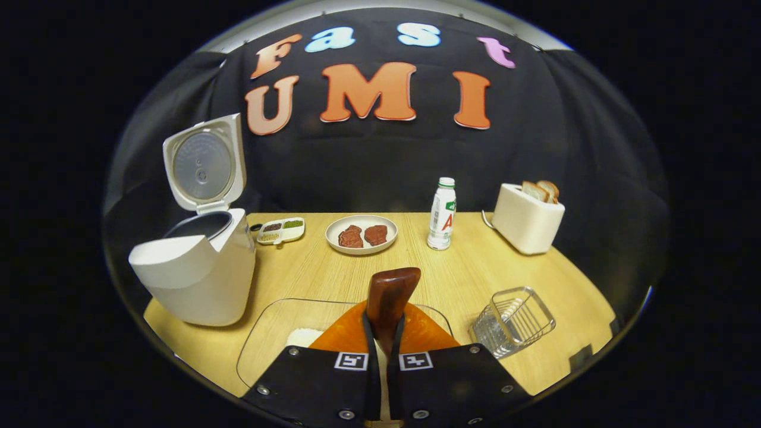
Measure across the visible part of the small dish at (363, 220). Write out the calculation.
Actual span ≈ 20.6 cm
Opposite edges: (326, 234), (396, 234)
Apparent span = 396 - 326 = 70 px
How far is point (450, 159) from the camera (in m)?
0.674
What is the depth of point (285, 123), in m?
0.634
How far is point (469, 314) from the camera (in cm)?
25.9
